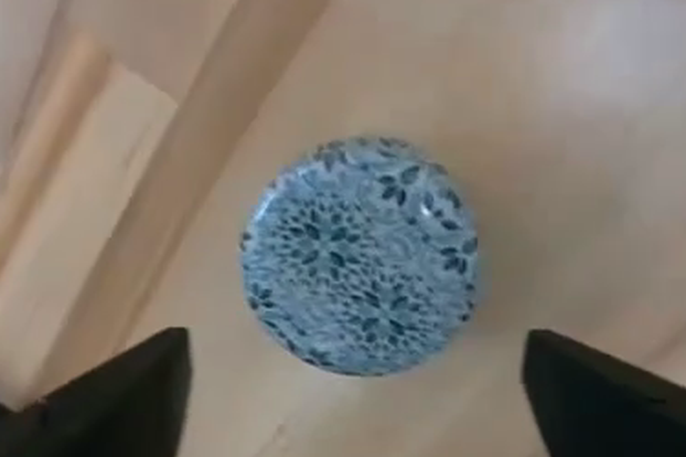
**Question:** Do you know how wide the round blue leaf-patterned holder is, in meters?
**Answer:** 0.059 m.

**Question:** How far into the scene is the round blue leaf-patterned holder, counting from the camera, in meters?
**Answer:** 0.146 m.

